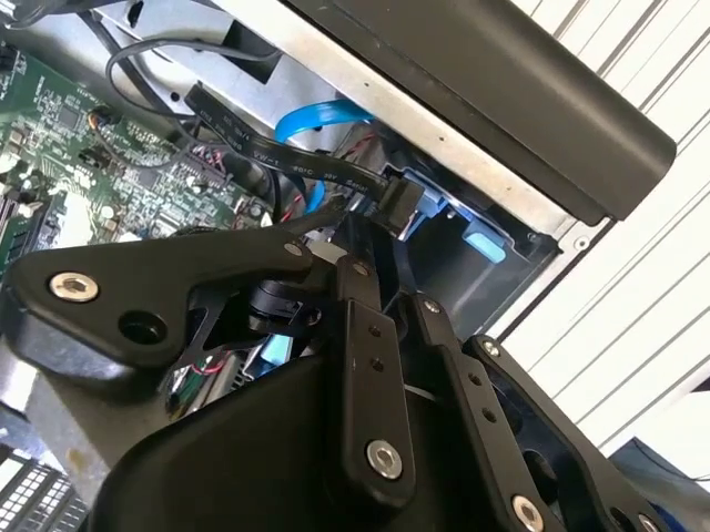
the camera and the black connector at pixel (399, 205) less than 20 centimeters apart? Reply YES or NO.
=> YES
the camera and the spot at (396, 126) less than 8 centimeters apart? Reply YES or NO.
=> NO
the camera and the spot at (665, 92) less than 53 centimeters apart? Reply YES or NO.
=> YES
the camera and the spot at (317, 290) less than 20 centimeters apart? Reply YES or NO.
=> YES
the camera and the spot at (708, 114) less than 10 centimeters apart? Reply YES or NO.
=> NO
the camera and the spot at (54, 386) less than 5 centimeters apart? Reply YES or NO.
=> NO
